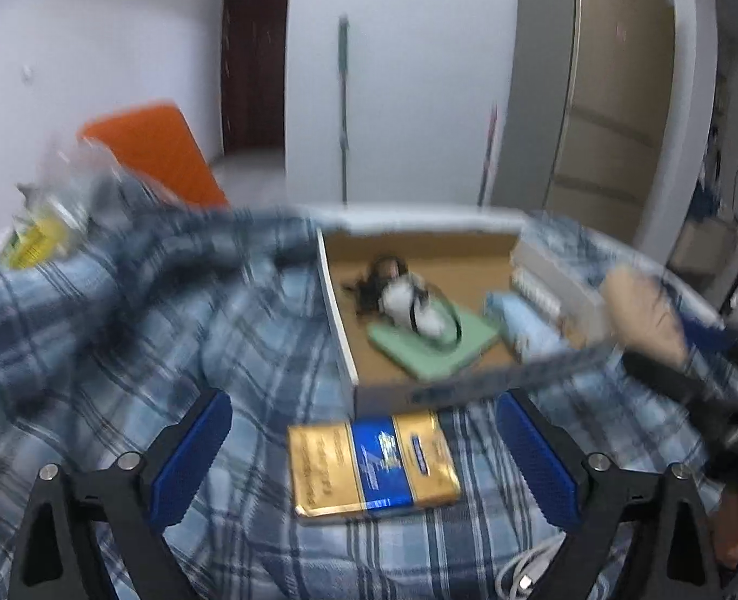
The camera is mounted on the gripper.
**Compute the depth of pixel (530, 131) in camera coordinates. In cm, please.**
~103.9 cm.

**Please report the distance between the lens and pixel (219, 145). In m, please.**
~3.435 m.

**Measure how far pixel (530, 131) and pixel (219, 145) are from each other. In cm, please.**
~363.0 cm.

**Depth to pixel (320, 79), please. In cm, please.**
~111.3 cm.

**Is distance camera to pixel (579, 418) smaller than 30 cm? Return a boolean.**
True

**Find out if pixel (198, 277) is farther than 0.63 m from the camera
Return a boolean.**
False

